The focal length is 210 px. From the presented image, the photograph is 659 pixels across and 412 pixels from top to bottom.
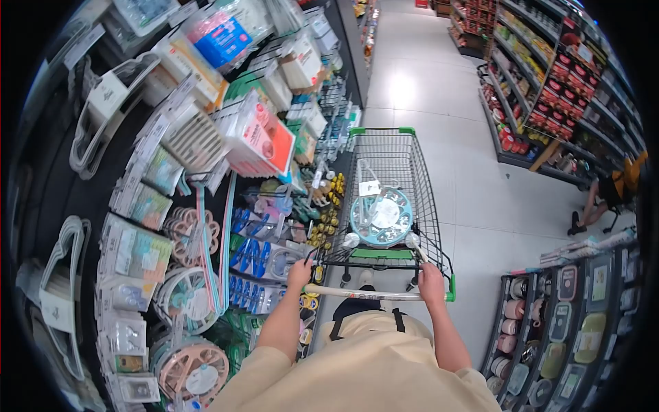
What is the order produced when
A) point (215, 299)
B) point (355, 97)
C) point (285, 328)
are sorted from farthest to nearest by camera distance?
point (355, 97)
point (215, 299)
point (285, 328)

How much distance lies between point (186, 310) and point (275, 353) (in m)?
0.514

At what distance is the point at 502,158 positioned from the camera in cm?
149.5

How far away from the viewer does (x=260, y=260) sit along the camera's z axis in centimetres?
88.7

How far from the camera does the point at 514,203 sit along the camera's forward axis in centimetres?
137.8

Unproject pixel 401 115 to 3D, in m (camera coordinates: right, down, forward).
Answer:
(0.748, -1.022, 1.995)

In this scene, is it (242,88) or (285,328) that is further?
(242,88)

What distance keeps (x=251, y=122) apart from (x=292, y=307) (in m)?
0.587

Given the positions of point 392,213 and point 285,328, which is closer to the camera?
point 285,328

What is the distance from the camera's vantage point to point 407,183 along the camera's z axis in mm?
1222

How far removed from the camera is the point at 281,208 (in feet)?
3.604

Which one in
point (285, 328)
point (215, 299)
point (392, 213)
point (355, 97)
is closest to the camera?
point (285, 328)

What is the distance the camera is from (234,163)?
77.1cm

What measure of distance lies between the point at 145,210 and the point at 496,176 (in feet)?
7.747

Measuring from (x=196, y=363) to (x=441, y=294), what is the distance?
34.62 inches

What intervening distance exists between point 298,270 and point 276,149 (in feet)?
1.457

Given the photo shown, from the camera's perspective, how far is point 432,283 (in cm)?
52.8

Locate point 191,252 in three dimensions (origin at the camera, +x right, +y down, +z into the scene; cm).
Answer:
(-35.2, 10.2, 44.0)

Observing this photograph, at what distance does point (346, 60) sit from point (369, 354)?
187.8 cm

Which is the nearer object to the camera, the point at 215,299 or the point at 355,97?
the point at 215,299

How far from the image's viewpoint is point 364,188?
1216 millimetres

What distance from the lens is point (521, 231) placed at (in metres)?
1.293

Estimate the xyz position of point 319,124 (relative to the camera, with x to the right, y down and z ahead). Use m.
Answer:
(-0.069, -0.510, 1.155)
